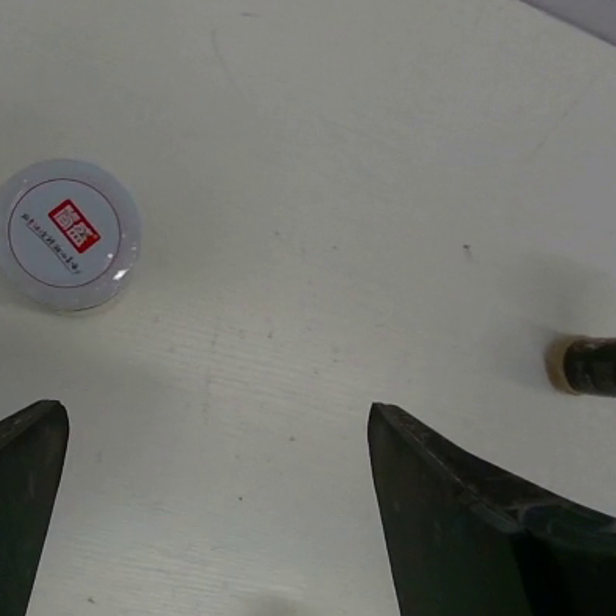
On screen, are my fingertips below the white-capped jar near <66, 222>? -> Yes.
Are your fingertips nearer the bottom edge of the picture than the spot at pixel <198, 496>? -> No.
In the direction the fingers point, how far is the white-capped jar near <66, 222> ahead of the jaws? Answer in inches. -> Roughly 4.4 inches ahead of the tips.
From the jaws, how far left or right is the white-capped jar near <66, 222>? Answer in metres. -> 0.064 metres to the left, roughly.
